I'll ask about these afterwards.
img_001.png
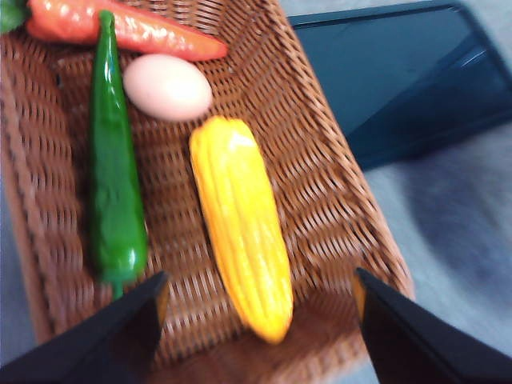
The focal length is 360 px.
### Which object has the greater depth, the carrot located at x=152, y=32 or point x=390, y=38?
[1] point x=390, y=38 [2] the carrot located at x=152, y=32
[1] point x=390, y=38

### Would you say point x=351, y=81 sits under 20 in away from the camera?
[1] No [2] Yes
[2] Yes

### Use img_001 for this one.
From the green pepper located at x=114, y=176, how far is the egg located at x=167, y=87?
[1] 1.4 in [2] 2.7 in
[2] 2.7 in

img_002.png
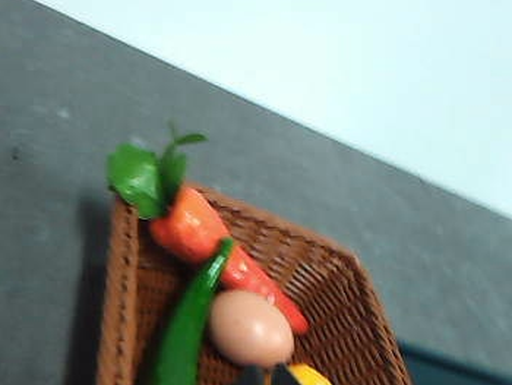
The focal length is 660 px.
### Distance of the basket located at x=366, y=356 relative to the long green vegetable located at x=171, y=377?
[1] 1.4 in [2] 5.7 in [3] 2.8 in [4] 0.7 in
[2] 5.7 in

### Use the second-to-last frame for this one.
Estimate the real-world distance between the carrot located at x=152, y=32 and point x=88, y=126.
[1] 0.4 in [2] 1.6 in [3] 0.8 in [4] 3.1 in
[4] 3.1 in

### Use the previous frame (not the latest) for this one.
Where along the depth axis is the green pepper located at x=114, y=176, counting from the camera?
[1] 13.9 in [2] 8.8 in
[2] 8.8 in

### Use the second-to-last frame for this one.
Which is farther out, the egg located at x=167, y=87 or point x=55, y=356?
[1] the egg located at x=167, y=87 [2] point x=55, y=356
[1] the egg located at x=167, y=87

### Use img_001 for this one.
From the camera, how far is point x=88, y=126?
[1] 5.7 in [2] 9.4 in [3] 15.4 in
[2] 9.4 in

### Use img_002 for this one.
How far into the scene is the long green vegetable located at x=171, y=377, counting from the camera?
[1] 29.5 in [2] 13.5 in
[2] 13.5 in

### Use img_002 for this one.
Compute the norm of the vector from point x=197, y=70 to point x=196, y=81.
0.8 in.

